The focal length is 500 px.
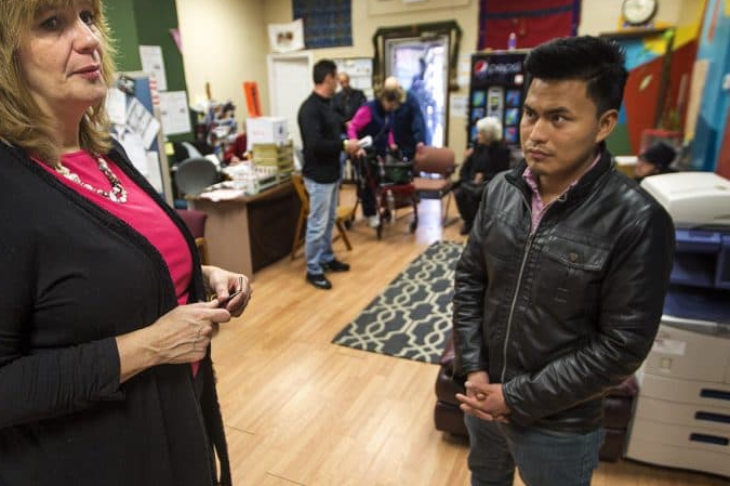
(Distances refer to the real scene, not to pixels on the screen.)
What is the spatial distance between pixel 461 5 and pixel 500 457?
671cm

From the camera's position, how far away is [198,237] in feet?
12.1

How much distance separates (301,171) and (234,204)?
778mm

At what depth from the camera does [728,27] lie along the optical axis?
14.0 ft

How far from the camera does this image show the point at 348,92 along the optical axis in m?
6.03

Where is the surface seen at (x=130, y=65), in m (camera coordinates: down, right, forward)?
(-1.84, -2.46, 5.23)

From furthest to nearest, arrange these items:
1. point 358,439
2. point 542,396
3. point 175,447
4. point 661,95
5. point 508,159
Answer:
point 661,95, point 508,159, point 358,439, point 542,396, point 175,447

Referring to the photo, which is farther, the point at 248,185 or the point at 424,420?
the point at 248,185

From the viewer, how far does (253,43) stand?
26.3 ft

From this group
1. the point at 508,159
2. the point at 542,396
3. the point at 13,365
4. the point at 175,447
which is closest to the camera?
the point at 13,365

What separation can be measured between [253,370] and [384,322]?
105 cm

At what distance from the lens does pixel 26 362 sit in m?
0.71

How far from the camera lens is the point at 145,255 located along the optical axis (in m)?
0.81

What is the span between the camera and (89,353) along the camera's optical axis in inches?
29.1

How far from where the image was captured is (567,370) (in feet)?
3.87

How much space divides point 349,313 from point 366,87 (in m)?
5.00

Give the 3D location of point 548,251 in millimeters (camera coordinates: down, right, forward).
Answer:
(24, 425, 1194)

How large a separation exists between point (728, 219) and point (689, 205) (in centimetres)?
14

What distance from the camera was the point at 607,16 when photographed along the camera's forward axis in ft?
20.8

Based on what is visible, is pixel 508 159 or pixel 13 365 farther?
pixel 508 159

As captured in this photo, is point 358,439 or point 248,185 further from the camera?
point 248,185

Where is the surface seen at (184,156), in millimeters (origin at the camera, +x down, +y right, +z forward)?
(-978, -2075, 5701)

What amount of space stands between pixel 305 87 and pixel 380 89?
64.4 inches
